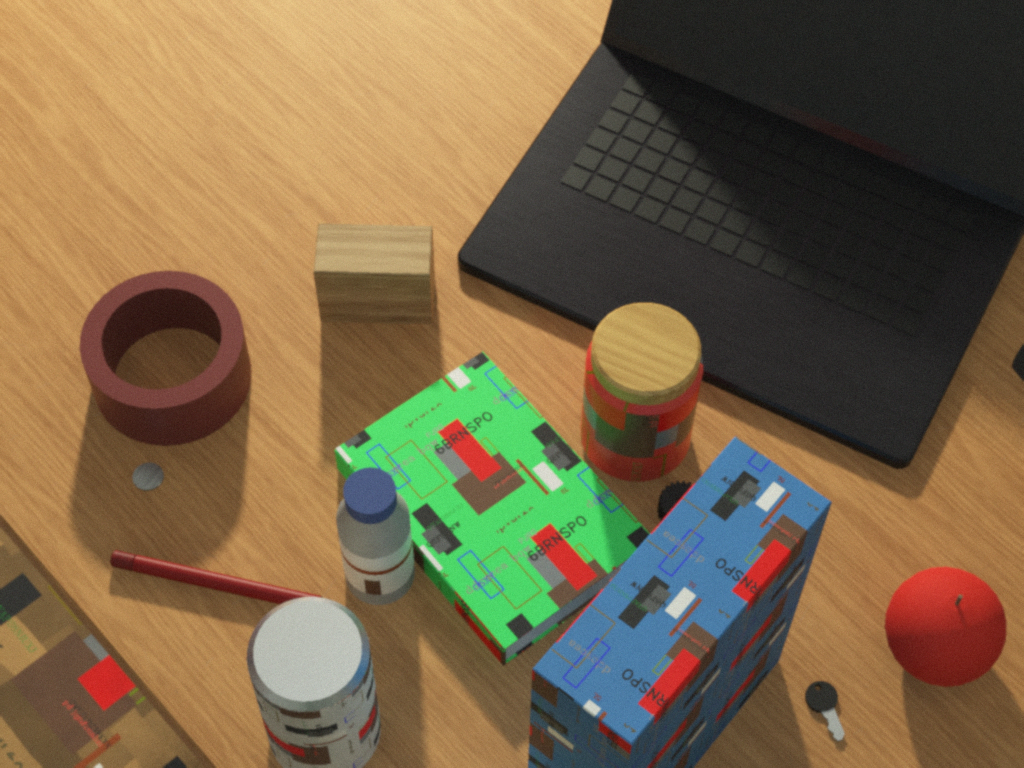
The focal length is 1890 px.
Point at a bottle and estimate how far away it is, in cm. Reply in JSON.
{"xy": [375, 538], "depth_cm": 108.7}
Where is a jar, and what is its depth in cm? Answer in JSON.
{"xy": [640, 392], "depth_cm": 110.9}
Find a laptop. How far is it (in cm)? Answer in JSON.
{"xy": [784, 197], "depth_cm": 130.3}
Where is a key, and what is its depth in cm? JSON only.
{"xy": [825, 706], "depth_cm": 112.3}
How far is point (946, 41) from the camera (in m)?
1.27
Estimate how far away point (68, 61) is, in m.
1.38
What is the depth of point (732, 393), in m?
1.23
